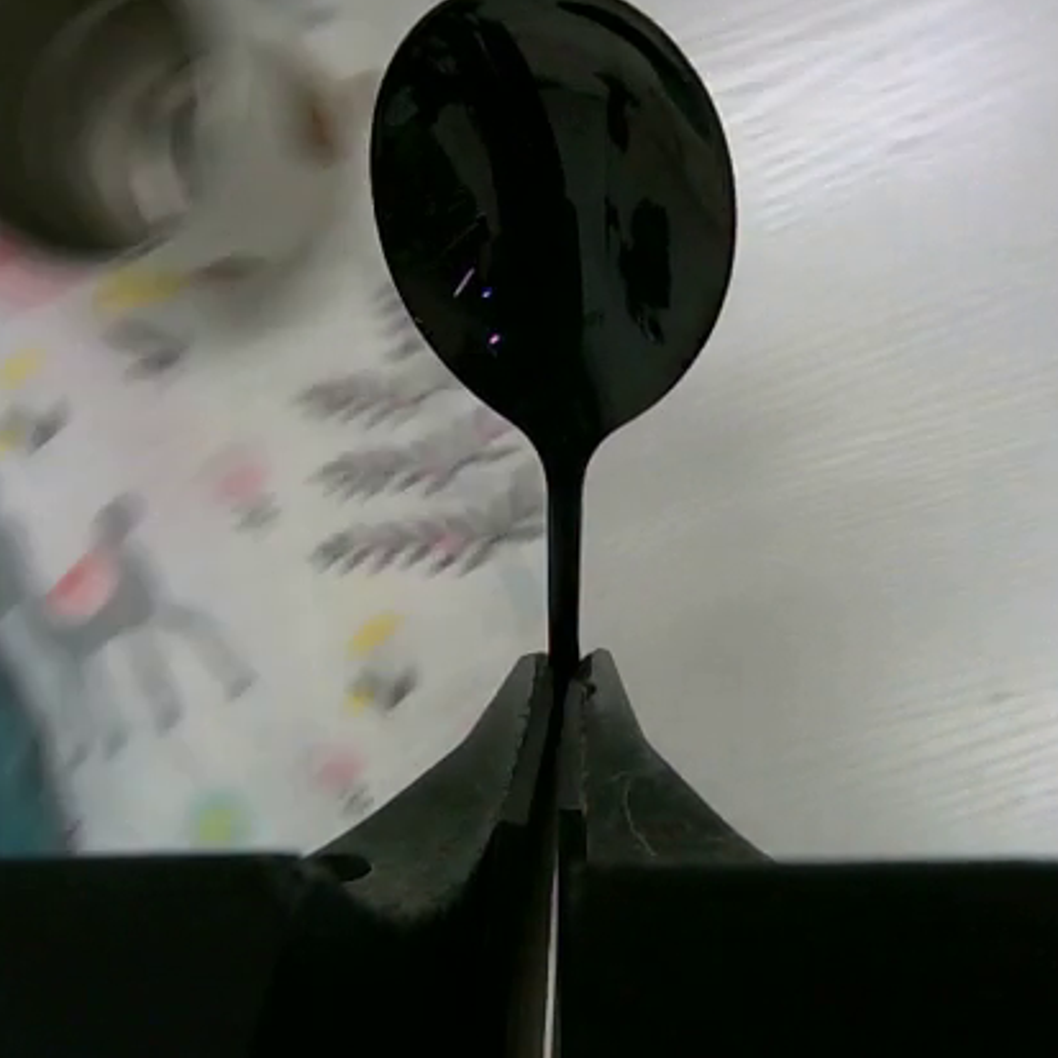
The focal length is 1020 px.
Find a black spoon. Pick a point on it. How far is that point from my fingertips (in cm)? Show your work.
Where the fingertips would meet: at (568, 671), depth ~ 14.9 cm
Black spoon: at (552, 160), depth ~ 11.5 cm
Ahead = object depth - fingertip depth = 11.5 - 14.9 = -3.4 cm
Right of the fingertips ~ -0.1 cm
Down from the fingertips ~ -6.3 cm
Straight-line distance = sqrt(ahead**2 + right**2 + down**2) = sqrt((-3.4)**2 + (-0.1)**2 + (-6.3)**2) = 7.2 cm
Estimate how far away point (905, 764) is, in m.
0.30
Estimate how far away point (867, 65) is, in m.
0.27
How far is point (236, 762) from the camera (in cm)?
32.7
